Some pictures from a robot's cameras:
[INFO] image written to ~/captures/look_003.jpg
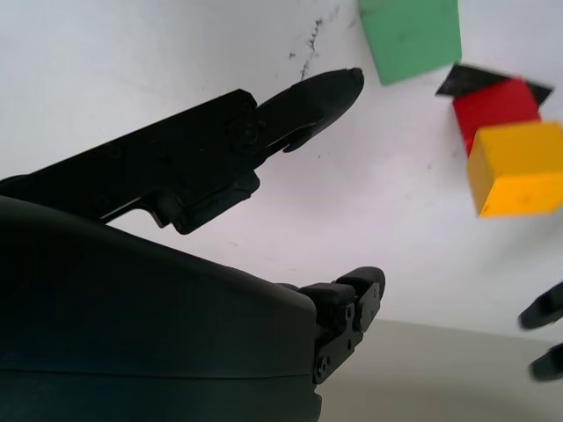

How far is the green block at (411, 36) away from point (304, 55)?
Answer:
0.093 m.
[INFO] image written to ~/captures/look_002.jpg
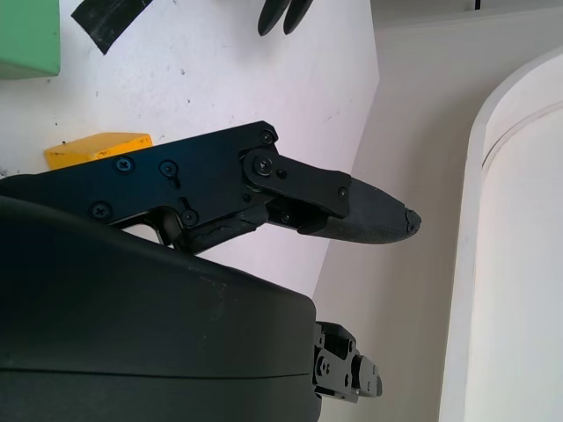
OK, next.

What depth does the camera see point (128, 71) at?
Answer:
0.260 m.
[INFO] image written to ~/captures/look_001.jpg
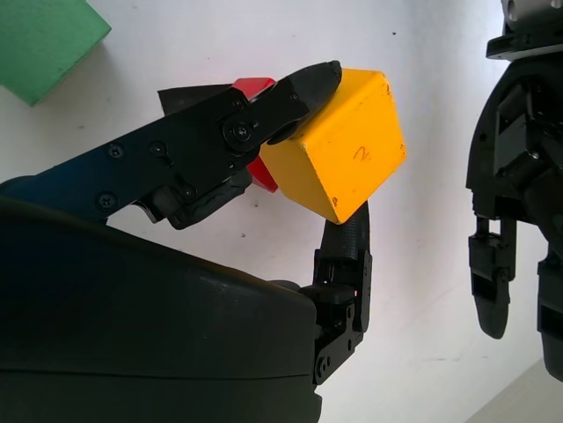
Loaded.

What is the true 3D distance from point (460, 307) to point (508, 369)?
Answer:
0.275 m.
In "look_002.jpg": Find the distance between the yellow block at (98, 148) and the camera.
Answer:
0.209 m.
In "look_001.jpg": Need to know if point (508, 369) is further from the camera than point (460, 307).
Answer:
Yep.
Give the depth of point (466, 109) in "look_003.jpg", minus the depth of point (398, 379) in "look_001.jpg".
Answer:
-0.174 m.
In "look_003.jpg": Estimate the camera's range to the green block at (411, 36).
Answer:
0.192 m.
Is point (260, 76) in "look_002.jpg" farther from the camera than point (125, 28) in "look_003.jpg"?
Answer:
Yep.
